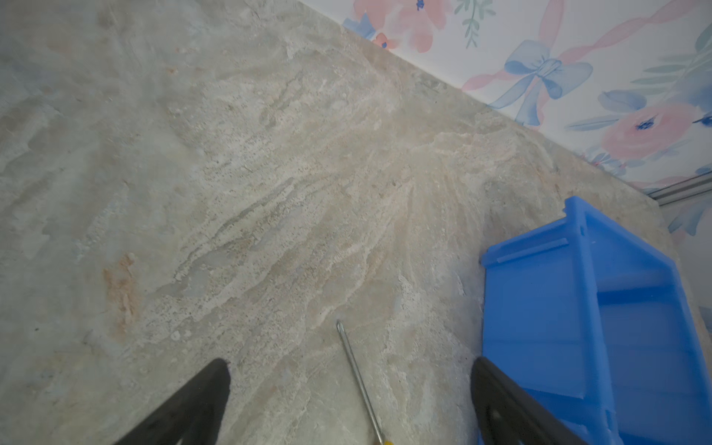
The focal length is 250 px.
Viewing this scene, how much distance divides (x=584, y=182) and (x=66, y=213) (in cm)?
73.3

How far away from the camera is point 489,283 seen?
0.974 feet

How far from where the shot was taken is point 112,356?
0.169m

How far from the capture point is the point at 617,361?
26.5 cm

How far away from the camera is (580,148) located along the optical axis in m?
0.542

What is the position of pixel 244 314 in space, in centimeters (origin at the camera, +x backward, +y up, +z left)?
(-20.5, -6.8, 8.8)

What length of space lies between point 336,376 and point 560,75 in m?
0.554

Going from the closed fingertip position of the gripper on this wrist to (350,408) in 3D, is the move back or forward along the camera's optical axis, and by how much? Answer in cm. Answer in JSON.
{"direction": "forward", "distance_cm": 11.6}

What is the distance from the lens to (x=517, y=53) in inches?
15.86

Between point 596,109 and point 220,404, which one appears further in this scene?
point 596,109

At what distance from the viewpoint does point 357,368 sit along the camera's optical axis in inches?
8.66

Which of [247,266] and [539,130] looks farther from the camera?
[539,130]

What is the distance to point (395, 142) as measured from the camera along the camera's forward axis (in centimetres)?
33.3

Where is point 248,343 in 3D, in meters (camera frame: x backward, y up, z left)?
(-0.199, -0.088, 0.083)

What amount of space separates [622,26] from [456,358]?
49.5cm

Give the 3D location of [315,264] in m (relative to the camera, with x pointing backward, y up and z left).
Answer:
(-0.240, -0.035, 0.035)

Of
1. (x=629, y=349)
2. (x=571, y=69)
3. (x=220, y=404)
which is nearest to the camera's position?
(x=220, y=404)

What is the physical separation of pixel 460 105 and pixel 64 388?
528mm

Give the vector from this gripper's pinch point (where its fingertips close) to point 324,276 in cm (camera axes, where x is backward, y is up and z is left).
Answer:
(-14.6, 0.5, 2.5)

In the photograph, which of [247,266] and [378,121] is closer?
[247,266]

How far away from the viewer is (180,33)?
270 mm

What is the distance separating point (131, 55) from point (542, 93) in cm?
60.3

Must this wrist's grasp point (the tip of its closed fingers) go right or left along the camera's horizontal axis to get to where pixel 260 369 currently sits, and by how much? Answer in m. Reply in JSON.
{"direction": "left", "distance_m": 0.071}

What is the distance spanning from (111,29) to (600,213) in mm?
507

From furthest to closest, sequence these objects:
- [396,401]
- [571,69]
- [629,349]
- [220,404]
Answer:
[571,69] > [629,349] > [396,401] > [220,404]

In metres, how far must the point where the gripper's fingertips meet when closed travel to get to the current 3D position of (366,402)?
0.152

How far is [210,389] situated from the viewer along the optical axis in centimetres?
8.0
